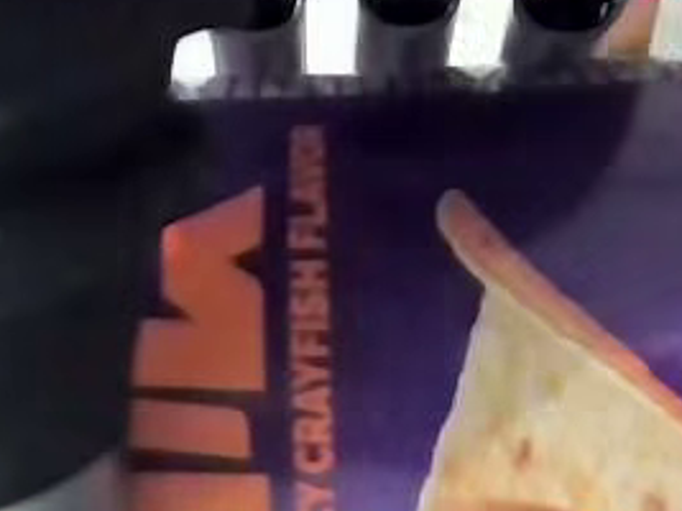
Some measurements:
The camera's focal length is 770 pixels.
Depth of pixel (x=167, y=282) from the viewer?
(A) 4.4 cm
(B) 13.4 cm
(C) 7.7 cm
C
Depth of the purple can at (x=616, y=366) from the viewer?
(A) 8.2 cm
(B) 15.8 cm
A
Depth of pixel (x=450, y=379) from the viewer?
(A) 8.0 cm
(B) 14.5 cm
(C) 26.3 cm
A
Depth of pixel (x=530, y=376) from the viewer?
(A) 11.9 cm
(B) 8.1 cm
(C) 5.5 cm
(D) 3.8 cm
B
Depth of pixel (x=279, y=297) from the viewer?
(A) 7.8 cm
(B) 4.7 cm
A
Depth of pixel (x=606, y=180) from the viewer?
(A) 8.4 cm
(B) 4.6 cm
A
